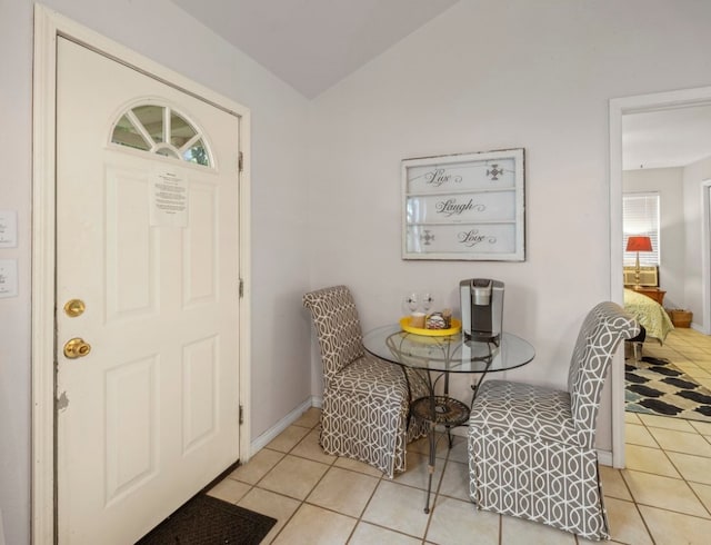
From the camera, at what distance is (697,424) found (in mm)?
2643

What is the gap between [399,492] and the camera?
6.50 ft

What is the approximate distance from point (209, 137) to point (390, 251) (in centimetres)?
137

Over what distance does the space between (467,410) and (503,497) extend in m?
0.57

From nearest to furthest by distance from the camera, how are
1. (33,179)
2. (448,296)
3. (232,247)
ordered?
1. (33,179)
2. (232,247)
3. (448,296)

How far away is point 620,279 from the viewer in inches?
84.4

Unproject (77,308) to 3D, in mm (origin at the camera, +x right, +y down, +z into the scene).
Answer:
(-1025, 133, 1407)

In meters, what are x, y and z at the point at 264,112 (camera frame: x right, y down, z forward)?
(-0.57, -1.00, 2.40)

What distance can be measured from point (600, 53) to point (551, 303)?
56.8 inches

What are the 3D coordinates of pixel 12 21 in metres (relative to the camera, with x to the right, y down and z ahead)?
(-1.09, -0.80, 1.22)

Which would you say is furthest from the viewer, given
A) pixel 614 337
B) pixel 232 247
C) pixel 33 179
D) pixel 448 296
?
pixel 448 296

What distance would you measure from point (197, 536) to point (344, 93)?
2.79 m

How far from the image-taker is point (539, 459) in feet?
5.68

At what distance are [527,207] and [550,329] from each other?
2.49 ft

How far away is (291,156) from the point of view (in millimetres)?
2691

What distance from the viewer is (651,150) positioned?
4754 mm

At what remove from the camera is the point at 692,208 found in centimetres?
534

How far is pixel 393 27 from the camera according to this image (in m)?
2.50

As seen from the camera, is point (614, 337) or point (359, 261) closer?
point (614, 337)

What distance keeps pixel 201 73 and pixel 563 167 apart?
81.3 inches

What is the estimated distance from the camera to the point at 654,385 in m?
3.32

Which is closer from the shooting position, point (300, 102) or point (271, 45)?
point (271, 45)

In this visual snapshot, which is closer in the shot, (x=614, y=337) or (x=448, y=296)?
(x=614, y=337)
